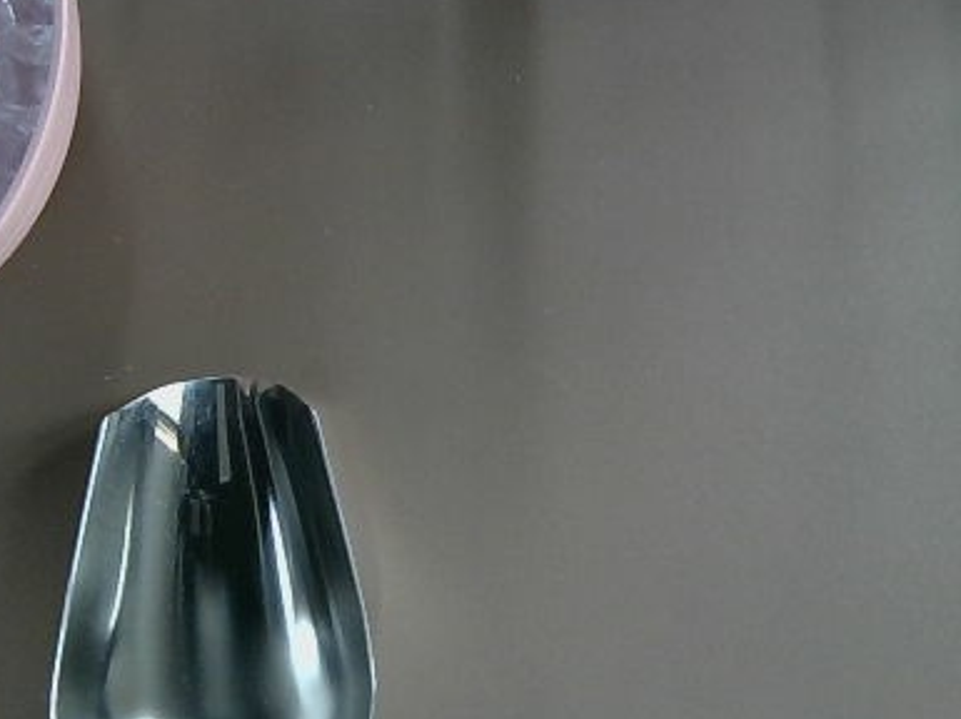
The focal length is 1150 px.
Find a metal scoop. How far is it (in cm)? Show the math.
Location: (213, 655)
Endpoints: (64, 623), (374, 679)
Size in the image = √((374 − 64)² + (679 − 623)²) = 315 px
Actual size ≈ 9.6 cm
Depth = focal length × actual size / size in the image = 1150 × 9.6 / 315 = 35.0 cm
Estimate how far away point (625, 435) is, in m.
0.385
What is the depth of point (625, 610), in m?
0.381
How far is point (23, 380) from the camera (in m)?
0.390
